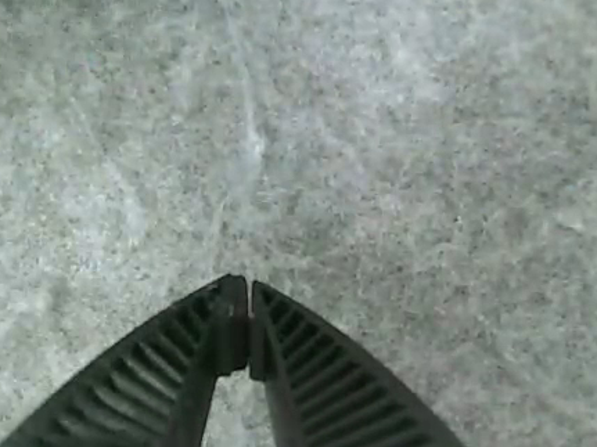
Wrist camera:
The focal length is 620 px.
How far is point <384, 321> from me, looking through this camera?
=> 0.138 m
How far is point <143, 386> from me, looking through this camera?
=> 0.093 m
How far is point <83, 184> from me, looking through this camera?
=> 0.141 m
How far is point <49, 327> from me, looking through this camera?
=> 0.139 m
How far is point <430, 62> from me, looking through this camera?
=> 0.141 m
How far is point <277, 316> from me, looking through this camera?
=> 0.117 m
Now find how far point <49, 327> is from point <384, 321>.
=> 0.074 m
Need depth of point <112, 392> from the camera.
=> 0.092 m
